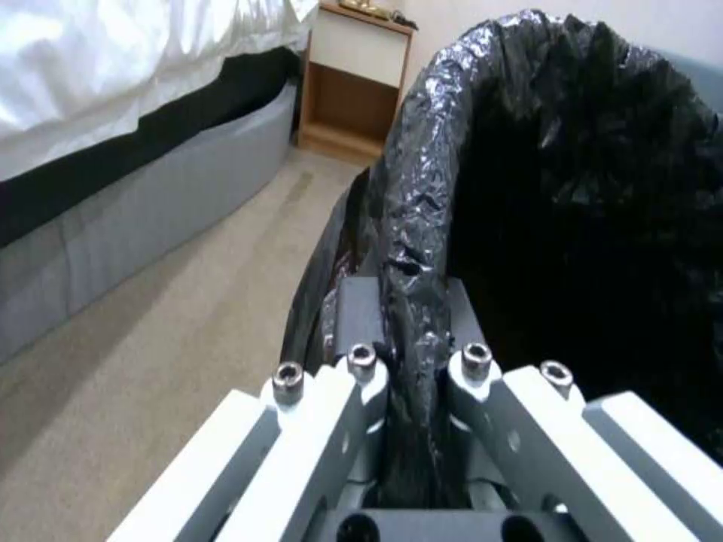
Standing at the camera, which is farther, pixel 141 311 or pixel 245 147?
pixel 245 147

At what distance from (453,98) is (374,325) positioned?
65mm

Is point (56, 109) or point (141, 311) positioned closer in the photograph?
point (56, 109)

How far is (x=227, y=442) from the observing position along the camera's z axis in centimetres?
7.3

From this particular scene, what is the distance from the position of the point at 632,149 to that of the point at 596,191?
0.066 ft

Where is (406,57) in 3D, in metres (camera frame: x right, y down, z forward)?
(0.175, -0.613, 1.410)

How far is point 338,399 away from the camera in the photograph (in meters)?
0.08

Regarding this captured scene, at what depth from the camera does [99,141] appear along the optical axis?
1.650 ft

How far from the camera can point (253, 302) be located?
0.80 metres

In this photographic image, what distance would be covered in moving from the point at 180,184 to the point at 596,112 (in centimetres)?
82.5

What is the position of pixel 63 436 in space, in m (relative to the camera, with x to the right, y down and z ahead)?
(-0.408, 0.171, 0.498)

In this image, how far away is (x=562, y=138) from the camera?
0.555 feet

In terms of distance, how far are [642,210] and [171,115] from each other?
30.66 inches

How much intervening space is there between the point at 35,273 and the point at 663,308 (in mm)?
749

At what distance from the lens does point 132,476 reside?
48.6cm

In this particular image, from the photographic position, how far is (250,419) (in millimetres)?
78

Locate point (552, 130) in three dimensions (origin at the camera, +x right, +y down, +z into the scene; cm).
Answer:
(8.7, -4.7, 16.6)

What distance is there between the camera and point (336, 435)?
0.07 metres

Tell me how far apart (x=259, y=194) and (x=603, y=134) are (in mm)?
1093

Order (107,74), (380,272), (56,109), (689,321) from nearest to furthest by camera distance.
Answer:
(380,272), (689,321), (56,109), (107,74)

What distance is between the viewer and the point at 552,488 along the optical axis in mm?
66

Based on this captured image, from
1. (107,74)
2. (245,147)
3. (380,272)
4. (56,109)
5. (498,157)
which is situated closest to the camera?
(380,272)

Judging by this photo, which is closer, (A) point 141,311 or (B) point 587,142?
(B) point 587,142
